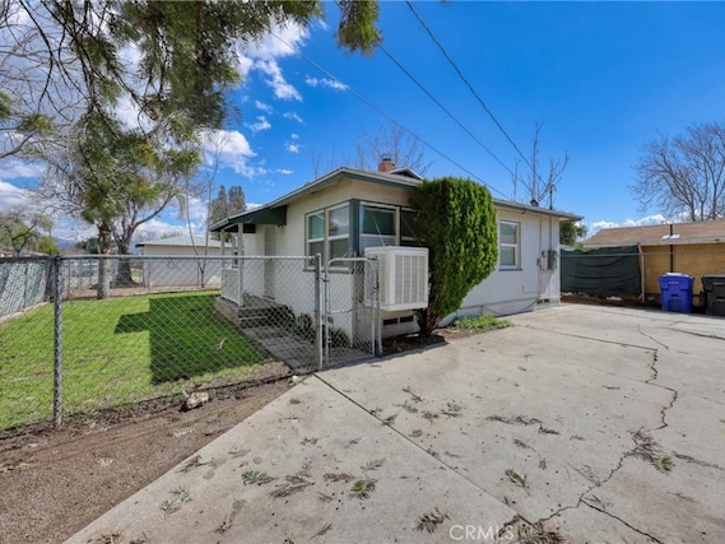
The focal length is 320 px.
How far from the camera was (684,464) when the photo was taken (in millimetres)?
2275

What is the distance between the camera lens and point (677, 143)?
1898 centimetres

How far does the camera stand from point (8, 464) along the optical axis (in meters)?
2.52

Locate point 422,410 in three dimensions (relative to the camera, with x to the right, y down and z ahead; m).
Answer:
(0.61, 1.40, 3.24)

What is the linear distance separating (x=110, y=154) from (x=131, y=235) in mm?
22385

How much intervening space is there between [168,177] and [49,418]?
2633 mm

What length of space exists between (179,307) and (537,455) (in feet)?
37.0

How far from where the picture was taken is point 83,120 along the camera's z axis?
2504 millimetres

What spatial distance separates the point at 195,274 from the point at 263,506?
898 inches

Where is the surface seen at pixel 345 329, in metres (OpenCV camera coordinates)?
(-0.29, 1.04, 5.90)

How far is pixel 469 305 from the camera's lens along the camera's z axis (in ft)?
25.1

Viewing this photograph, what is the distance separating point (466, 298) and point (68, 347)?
7.81m

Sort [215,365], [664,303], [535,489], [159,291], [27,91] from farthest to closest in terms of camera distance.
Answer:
1. [159,291]
2. [664,303]
3. [215,365]
4. [27,91]
5. [535,489]

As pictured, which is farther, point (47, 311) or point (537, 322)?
point (47, 311)

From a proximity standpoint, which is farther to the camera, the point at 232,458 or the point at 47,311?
the point at 47,311

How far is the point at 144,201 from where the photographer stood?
110 inches

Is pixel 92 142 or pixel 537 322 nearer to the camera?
pixel 92 142

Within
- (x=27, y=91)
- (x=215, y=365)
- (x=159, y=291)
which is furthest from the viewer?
(x=159, y=291)

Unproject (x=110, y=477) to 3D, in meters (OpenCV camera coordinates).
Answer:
(-1.79, 1.46, 2.38)

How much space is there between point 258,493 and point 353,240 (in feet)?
13.4

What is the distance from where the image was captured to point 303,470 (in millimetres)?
2342

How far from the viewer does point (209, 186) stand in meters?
23.1

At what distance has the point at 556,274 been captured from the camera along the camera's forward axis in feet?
33.2
